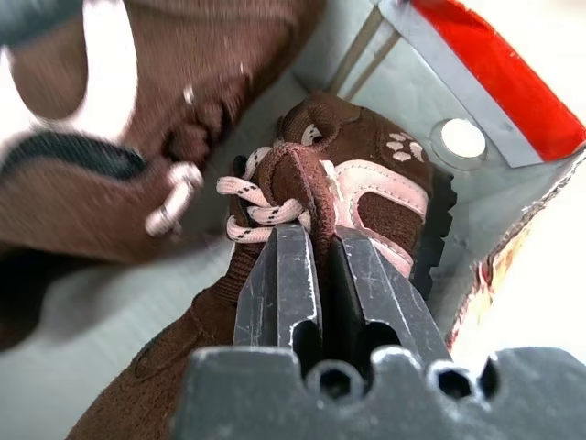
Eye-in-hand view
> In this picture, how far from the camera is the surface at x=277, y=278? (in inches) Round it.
Approx. 3 inches.
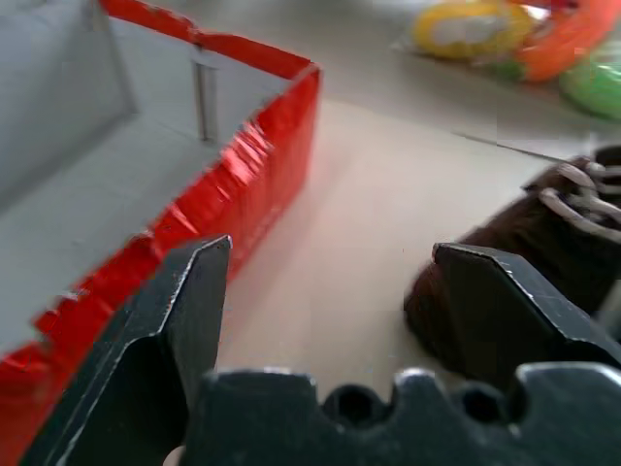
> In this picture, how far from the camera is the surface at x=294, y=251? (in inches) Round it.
Approx. 8 inches.
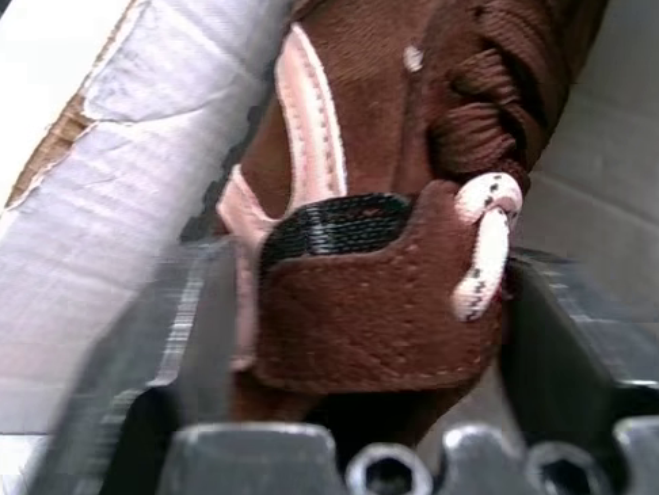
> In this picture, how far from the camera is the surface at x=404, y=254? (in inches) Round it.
Approx. 3 inches.
